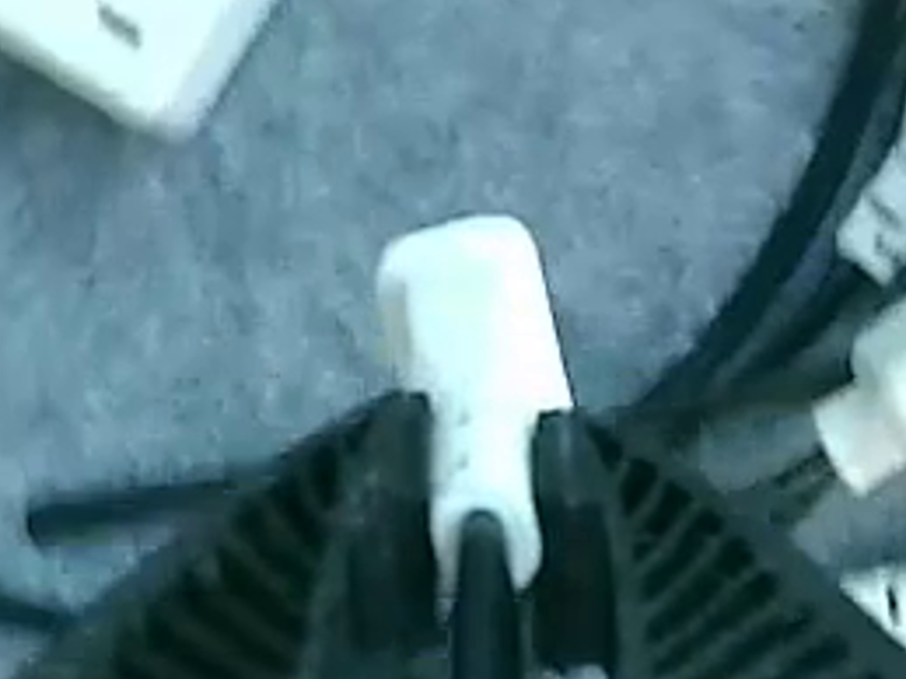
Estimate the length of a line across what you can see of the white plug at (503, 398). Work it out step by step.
Actual size ≈ 1.2 cm
Edges: (431, 416), (568, 384)
Apparent size = √((568 - 431)² + (416 - 384)²) = 141 px
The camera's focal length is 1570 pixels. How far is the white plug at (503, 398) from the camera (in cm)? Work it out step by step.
Distance from the camera = focal length · actual size / apparent size = 1570 · 1.2 / 141 = 13.4 cm
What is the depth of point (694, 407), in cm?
19.9
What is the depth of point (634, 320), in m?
0.208
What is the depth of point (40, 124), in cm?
20.6
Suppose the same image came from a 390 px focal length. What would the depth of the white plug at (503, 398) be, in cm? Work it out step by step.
Distance from the camera = focal length · actual size / apparent size = 390 · 1.2 / 141 = 3.3 cm
